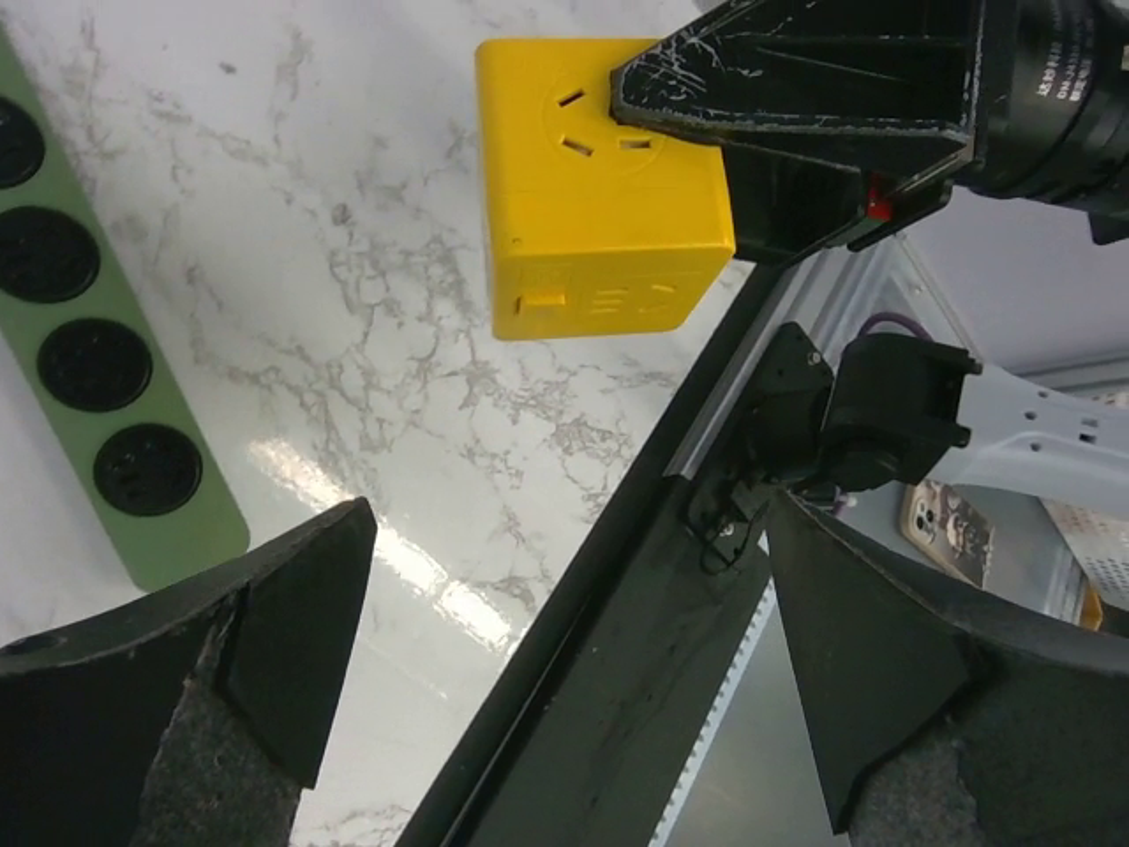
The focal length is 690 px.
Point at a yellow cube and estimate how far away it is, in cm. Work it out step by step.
Pixel: (609, 219)
Opposite edges: (598, 40), (617, 333)
Apparent span = sqrt((617 - 598)^2 + (333 - 40)^2) = 294 px
True span: about 7.5 cm
Depth = focal length * true span / apparent span = 690 * 7.5 / 294 = 17.6 cm
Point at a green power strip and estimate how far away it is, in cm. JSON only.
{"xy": [73, 322], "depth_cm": 26.1}
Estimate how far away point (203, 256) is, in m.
0.319
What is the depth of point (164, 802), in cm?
7.5
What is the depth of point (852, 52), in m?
0.163
